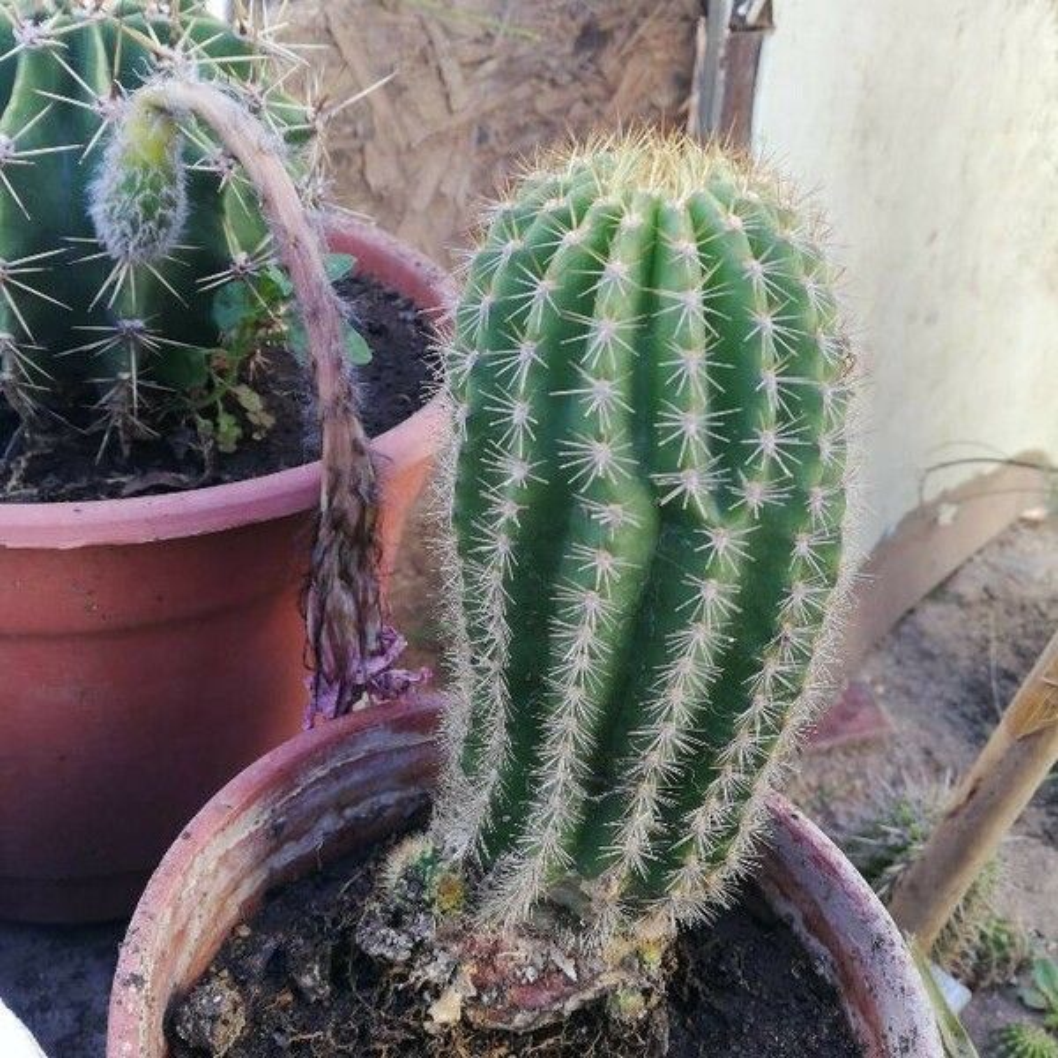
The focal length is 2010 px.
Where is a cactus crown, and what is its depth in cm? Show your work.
Pixel: (639, 529)
Edge pixels: (603, 931), (674, 141)
Size in pixels = √((674 − 603)² + (931 − 141)²) = 793 px
True size ≈ 18.4 cm
Depth = focal length × true size / size in pixels = 2010 × 18.4 / 793 = 46.6 cm
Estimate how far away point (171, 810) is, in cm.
64.9
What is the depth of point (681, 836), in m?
0.506
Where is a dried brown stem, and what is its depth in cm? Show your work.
Pixel: (335, 401)
Edge pixels: (219, 89), (362, 686)
Size in pixels = √((362 − 219)² + (686 − 89)²) = 614 px
True size ≈ 16.5 cm
Depth = focal length × true size / size in pixels = 2010 × 16.5 / 614 = 54.0 cm
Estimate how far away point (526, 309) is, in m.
0.462
